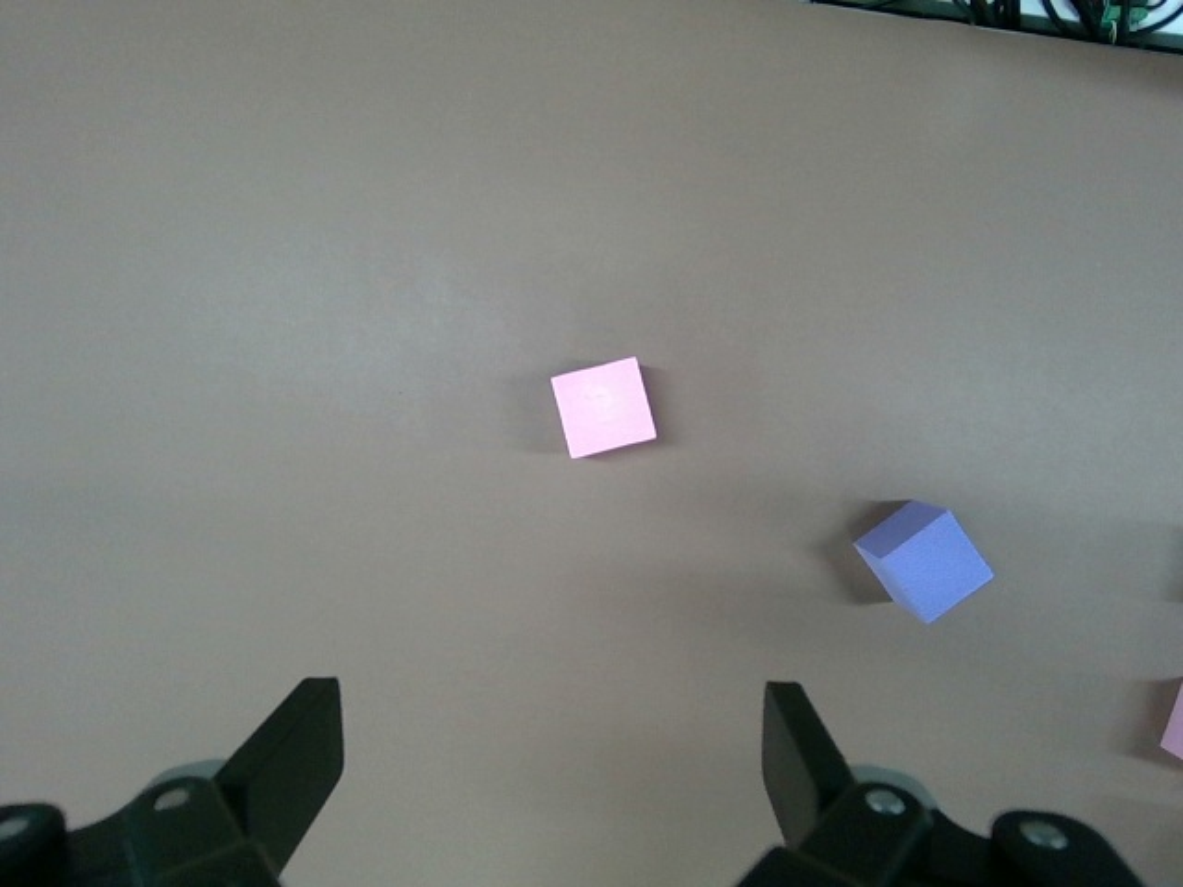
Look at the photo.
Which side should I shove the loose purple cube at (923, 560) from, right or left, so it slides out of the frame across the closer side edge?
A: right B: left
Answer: B
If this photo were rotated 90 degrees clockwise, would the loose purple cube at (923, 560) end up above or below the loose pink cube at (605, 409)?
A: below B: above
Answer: A
